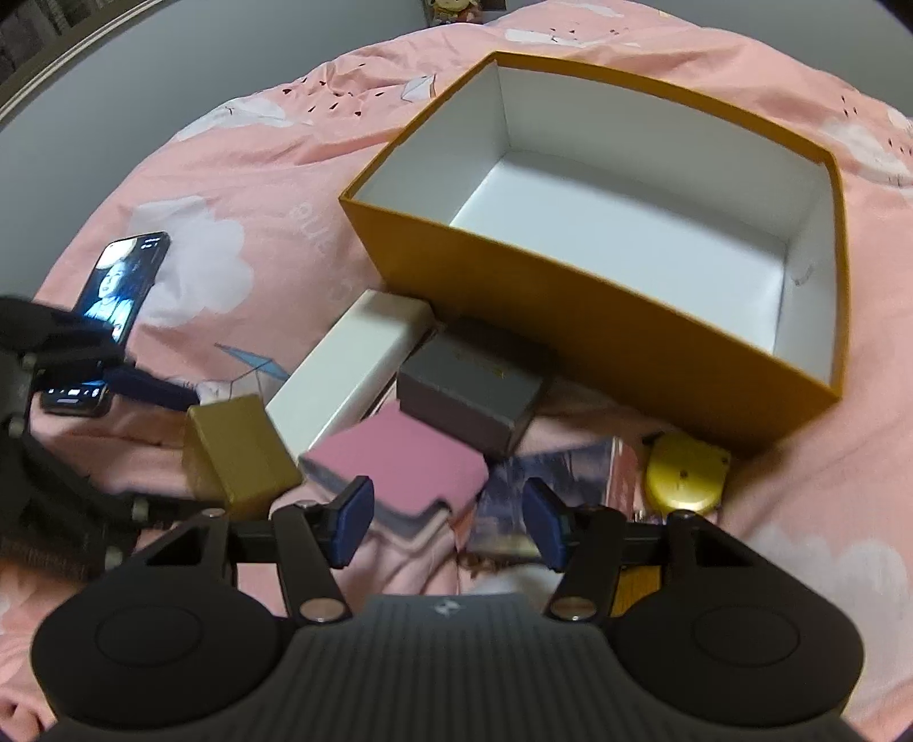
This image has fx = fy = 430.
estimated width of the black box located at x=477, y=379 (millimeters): 79
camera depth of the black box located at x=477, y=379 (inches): 9.7
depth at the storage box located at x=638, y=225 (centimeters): 32.6
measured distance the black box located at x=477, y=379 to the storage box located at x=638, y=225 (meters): 0.215
